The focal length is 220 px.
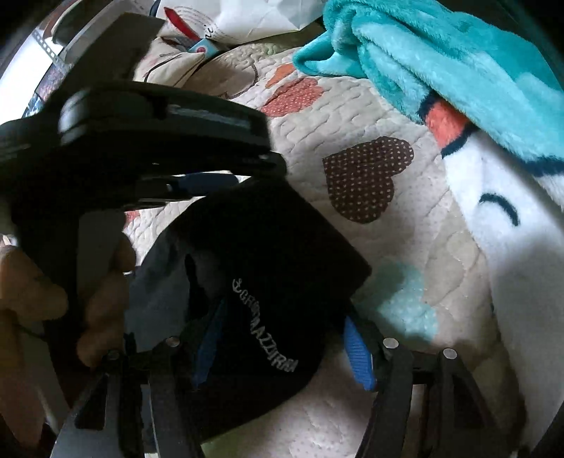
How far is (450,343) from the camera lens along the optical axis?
0.247ft

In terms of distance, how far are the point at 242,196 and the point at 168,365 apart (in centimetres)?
11.6

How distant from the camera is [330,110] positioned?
18.5 centimetres

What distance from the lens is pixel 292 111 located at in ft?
0.691

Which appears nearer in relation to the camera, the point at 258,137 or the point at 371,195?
the point at 258,137

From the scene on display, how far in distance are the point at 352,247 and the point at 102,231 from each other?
0.130 meters

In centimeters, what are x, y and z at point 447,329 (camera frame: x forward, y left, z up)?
(8.0, -8.7, -4.5)

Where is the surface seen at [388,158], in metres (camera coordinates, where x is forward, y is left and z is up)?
(0.136, -0.081, 0.061)

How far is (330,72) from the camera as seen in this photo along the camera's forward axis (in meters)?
0.202

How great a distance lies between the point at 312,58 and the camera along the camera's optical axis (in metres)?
0.205

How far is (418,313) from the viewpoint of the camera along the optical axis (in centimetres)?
9.2

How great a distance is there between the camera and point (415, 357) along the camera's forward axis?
0.221ft

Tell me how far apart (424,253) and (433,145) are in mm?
88

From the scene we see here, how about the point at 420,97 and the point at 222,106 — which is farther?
the point at 420,97

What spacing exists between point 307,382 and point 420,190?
13.5 centimetres

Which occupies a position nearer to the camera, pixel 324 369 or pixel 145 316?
pixel 324 369

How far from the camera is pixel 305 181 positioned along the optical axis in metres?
0.166

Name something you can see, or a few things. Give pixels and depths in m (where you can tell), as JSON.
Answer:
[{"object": "pillow", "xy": [169, 67]}, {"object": "quilted bedspread", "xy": [352, 116], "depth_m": 0.168}, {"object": "black pants", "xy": [275, 254], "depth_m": 0.124}]
